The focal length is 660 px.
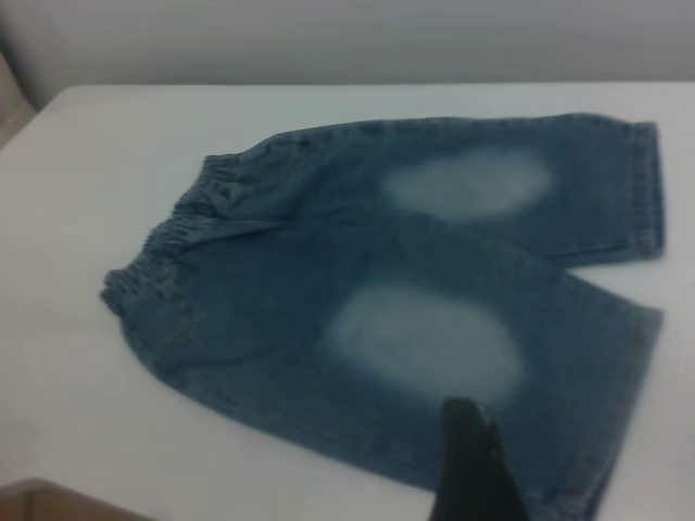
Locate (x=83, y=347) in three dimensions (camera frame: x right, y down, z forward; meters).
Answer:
(-0.252, 0.079, 0.648)

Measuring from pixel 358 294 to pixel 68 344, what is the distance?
0.982 feet

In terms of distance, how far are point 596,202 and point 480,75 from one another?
33.0cm

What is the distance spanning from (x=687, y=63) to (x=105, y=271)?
2.227 ft

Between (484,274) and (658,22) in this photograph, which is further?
(658,22)

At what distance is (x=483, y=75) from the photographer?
846mm

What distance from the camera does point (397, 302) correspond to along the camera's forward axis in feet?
1.851

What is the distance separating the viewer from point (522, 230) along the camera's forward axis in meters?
0.581

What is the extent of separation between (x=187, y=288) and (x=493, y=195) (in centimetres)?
30.8

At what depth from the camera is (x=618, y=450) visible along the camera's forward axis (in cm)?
43.7

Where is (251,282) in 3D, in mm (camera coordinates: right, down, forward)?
(-87, 15, 629)

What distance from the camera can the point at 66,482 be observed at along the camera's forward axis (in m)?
0.550

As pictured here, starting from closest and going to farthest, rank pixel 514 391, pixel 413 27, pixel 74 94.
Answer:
pixel 514 391, pixel 413 27, pixel 74 94

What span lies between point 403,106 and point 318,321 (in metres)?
0.342

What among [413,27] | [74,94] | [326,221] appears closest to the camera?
[326,221]

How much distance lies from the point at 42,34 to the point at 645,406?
1046mm

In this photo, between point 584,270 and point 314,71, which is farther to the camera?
point 314,71

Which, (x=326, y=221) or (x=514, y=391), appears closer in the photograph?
(x=514, y=391)

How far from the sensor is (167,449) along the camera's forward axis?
541 millimetres

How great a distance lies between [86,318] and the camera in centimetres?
67.8

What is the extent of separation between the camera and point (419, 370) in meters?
0.514

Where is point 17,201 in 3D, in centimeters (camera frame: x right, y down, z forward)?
(-42.8, -8.7, 88.1)

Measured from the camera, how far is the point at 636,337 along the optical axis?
48.7cm
